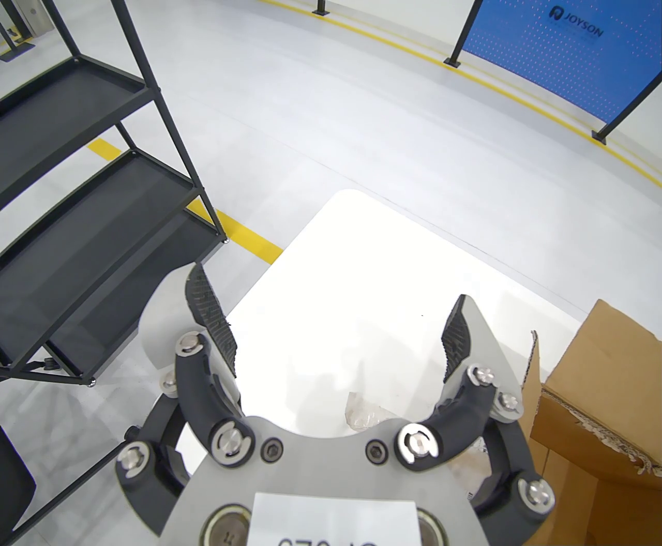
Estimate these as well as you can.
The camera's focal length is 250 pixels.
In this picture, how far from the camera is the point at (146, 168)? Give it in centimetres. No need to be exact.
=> 90 centimetres.
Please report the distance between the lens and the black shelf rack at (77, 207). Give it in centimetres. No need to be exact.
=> 81 centimetres.
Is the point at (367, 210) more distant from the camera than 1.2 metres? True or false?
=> False.
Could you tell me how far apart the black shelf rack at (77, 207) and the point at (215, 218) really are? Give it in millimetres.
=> 462 millimetres.
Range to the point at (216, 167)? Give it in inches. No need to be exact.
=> 53 inches.
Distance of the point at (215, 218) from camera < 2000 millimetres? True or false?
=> True.
